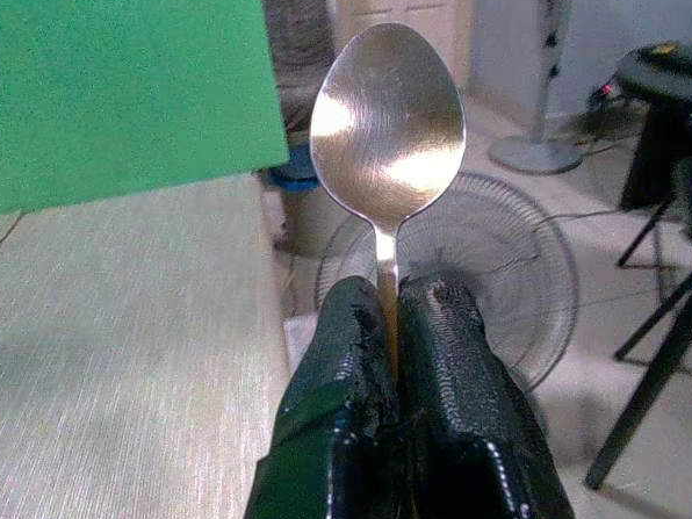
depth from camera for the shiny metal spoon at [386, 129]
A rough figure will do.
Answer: 12 cm
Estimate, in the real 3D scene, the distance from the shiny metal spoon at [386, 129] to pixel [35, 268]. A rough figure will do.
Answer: 34 cm
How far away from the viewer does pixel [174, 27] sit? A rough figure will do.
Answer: 36 cm
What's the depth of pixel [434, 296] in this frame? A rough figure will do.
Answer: 8 cm
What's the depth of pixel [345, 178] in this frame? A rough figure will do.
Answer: 12 cm
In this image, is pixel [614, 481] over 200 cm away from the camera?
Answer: no
